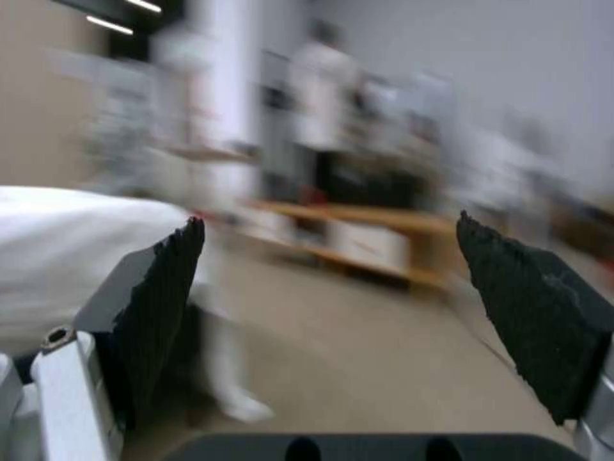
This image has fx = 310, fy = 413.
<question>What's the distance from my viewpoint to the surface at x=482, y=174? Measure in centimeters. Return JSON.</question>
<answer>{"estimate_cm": 291.8}</answer>
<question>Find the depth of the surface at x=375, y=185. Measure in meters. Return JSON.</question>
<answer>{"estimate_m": 2.182}</answer>
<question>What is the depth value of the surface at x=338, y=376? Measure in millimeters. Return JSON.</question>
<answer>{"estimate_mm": 1181}</answer>
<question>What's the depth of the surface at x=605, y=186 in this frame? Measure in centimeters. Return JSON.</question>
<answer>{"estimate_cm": 302.4}</answer>
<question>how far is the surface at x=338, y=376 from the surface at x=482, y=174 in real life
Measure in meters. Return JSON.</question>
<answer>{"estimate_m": 2.460}</answer>
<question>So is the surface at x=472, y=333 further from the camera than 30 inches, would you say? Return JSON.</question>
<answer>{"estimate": true}</answer>
